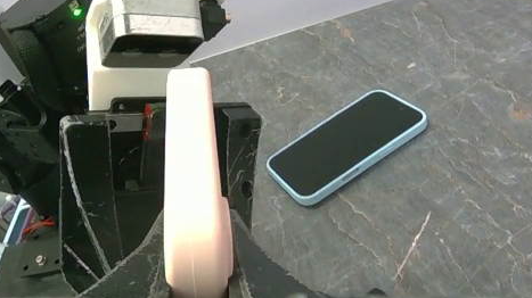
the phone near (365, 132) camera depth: 0.434 m
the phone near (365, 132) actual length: 0.152 m
